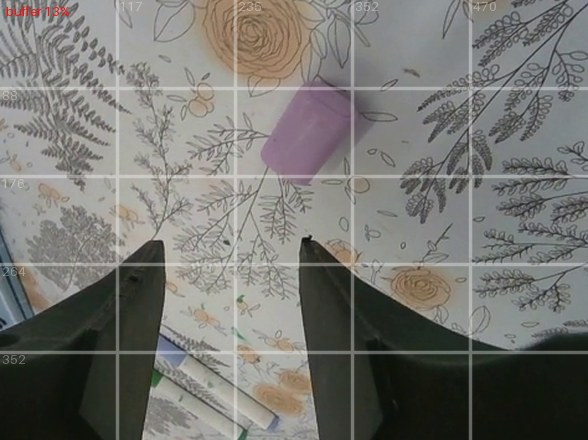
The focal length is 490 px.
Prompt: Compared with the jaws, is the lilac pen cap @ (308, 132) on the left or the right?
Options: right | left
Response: right

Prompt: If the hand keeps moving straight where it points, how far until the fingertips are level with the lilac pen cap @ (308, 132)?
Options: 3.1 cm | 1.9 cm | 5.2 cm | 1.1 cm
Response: 5.2 cm

